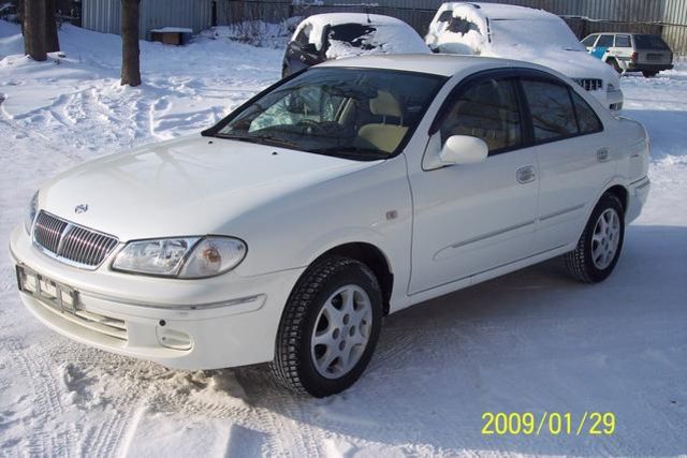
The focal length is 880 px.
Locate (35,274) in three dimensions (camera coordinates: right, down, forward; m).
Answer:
(-1.47, 0.22, 4.20)

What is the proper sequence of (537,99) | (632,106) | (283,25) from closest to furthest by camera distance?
(537,99), (632,106), (283,25)

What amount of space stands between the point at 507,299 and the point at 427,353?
1.19 meters

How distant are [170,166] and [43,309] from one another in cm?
97

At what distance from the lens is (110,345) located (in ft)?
12.9

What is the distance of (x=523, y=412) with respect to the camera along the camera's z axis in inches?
164

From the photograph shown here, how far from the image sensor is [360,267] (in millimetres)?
4270

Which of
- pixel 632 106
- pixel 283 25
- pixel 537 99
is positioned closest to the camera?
pixel 537 99

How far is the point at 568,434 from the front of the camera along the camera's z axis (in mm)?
3986

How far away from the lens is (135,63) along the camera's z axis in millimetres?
13328

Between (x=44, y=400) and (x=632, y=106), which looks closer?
(x=44, y=400)

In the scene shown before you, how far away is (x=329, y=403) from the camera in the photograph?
13.7 feet

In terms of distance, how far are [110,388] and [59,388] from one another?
0.24 meters

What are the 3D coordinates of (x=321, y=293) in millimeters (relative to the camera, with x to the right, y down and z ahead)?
(-102, 298, 4055)

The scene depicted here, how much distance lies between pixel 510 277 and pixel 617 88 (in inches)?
263

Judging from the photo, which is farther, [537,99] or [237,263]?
[537,99]

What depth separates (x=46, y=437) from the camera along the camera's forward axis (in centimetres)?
375

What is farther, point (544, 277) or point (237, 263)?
point (544, 277)

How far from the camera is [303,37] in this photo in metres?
13.6

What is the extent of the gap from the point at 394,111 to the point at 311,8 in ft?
85.0

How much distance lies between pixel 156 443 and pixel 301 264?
99 centimetres

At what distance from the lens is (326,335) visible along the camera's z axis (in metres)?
4.16

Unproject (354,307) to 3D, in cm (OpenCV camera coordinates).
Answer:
(6, 39, 435)
